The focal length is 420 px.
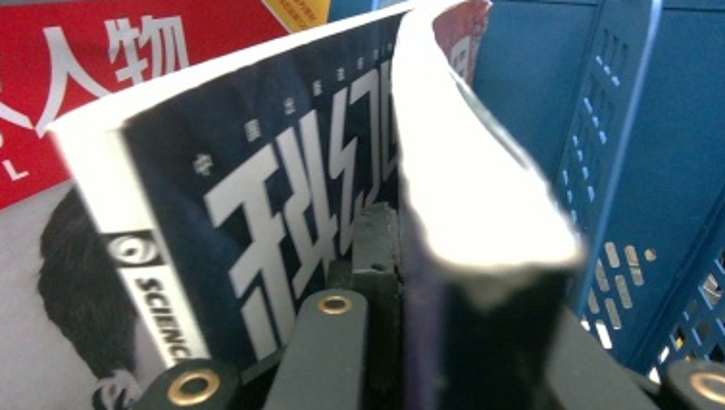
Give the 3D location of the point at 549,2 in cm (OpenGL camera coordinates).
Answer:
(8.7, 9.4, -19.3)

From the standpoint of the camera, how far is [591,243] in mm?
127

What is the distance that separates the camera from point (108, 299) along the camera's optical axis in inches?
5.85

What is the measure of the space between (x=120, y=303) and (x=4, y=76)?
0.081 meters

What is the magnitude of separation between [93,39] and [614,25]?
0.597 feet

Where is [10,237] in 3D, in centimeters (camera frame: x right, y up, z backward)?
(-10.0, -0.9, -12.0)

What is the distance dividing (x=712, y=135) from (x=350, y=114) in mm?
195

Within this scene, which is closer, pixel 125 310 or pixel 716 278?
pixel 125 310

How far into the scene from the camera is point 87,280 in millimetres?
141

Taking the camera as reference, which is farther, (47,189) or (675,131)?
(675,131)

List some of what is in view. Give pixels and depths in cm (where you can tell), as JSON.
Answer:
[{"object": "dark cover", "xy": [283, 191]}, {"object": "red-covered magazine", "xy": [52, 68], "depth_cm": 12.4}]

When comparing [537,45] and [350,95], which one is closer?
[350,95]

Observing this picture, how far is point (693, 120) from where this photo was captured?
0.649 feet

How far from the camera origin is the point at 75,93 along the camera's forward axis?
131 millimetres

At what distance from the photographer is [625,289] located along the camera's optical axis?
0.250 metres

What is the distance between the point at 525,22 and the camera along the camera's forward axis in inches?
7.84

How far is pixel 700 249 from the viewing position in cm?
21.8

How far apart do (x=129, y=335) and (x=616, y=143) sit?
18.2 centimetres
